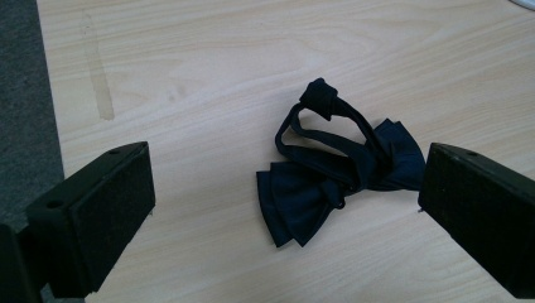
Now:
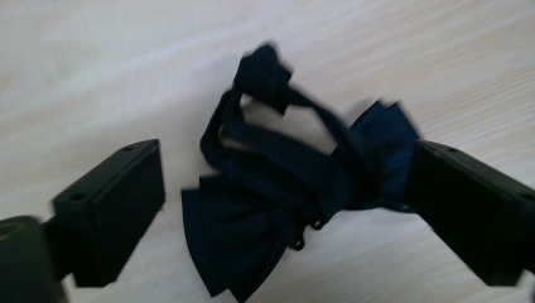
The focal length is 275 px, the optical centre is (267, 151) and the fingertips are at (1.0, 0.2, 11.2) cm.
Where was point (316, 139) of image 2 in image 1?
[351, 137]
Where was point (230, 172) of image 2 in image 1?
[294, 157]
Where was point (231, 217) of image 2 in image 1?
[293, 190]
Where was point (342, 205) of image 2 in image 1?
[368, 182]
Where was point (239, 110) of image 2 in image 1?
[298, 121]
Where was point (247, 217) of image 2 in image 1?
[304, 190]
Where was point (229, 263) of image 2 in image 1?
[291, 221]
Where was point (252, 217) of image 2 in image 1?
[308, 190]
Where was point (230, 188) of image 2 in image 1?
[292, 171]
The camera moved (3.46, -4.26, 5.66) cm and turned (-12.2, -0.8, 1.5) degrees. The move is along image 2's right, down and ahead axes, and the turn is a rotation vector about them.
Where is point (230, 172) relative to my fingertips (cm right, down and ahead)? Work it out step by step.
Same point in image 1: (294, 157)
Lens distortion: small
Corrected for the turn = (294, 157) rotated by (12.2, 0.8, -1.5) degrees = (298, 97)
Parallax in y = 97 − 172 = -75 px
Pixels from centre = 97 − 151 = -54 px
Depth = (focal length × move down − pixels from centre × move ahead) ÷ parallax = (275 × (-4.26) − (-54) × 5.66) ÷ (-75) = (-1171.5 − (-305.64)) ÷ (-75) = -865.86 ÷ (-75) = 11.5 cm
Right of the camera = (x − centre x) × depth ÷ focal length = (230 − 267) × 11.5 ÷ 275 = -1.5 cm
Down from the camera = (y − centre y) × depth ÷ focal length = (172 − 151) × 11.5 ÷ 275 = 0.9 cm
From the fingertips = (right, down, depth) − fingertips = (-1.5, 0.9, 11.5) − (1.0, 0.2, 11.2) = (-2.5, 0.7, 0.3) cm
Is that point where the fingertips would close? maybe
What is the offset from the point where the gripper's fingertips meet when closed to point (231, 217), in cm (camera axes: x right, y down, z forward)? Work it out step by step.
Same point in image 1: (293, 190)
Lens distortion: small
Corrected for the turn = (293, 190) rotated by (12.2, 0.8, -1.5) degrees = (297, 130)
Parallax in y = 130 − 217 = -87 px
Pixels from centre = 130 − 151 = -21 px
Depth = (focal length × move down − pixels from centre × move ahead) ÷ parallax = (275 × (-4.26) − (-21) × 5.66) ÷ (-87) = (-1171.5 − (-118.86)) ÷ (-87) = -1052.64 ÷ (-87) = 12.1 cm
Right of the camera = (x − centre x) × depth ÷ focal length = (231 − 267) × 12.1 ÷ 275 = -1.6 cm
Down from the camera = (y − centre y) × depth ÷ focal length = (217 − 151) × 12.1 ÷ 275 = 2.9 cm
From the fingertips = (right, down, depth) − fingertips = (-1.6, 2.9, 12.1) − (1.0, 0.2, 11.2) = (-2.6, 2.7, 0.9) cm
Is that point where the fingertips would close? no
